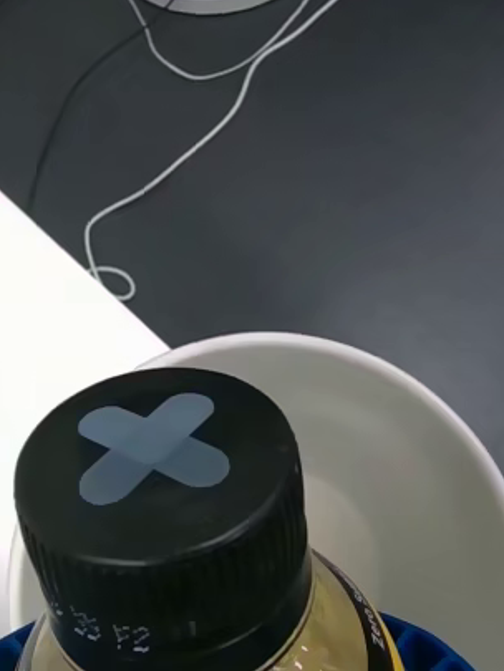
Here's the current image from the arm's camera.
Question: what's the real distance the gray bin at <471, 459> to point <68, 75>
Answer in a sentence.
Answer: The vector from the gray bin at <471, 459> to point <68, 75> has a length of 1.58m.

Question: Point <70, 159> is how far from point <55, 47>? Answer in a sentence.
Answer: The 3D distance between point <55, 47> and point <70, 159> comes to 0.32m.

Question: Estimate the distance from the camera to point <7, 333>. Answer in a sentence.
Answer: The photo places point <7, 333> at a depth of 0.54m.

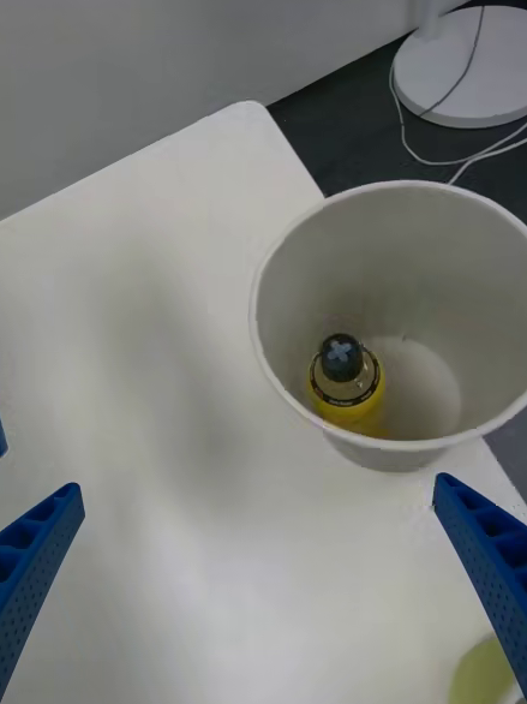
Question: what's the real distance the plastic bottle at <345, 382> to point <93, 666>
Answer in a sentence.
Answer: The vector from the plastic bottle at <345, 382> to point <93, 666> has a length of 0.40m.

Question: Point <63, 22> is how far from point <473, 206>? Answer in a sentence.
Answer: The 3D distance between point <473, 206> and point <63, 22> comes to 1.44m.

Question: Estimate the distance from the camera to the plastic bottle at <345, 382>. Answer in a sentence.
Answer: The photo places the plastic bottle at <345, 382> at a depth of 0.35m.

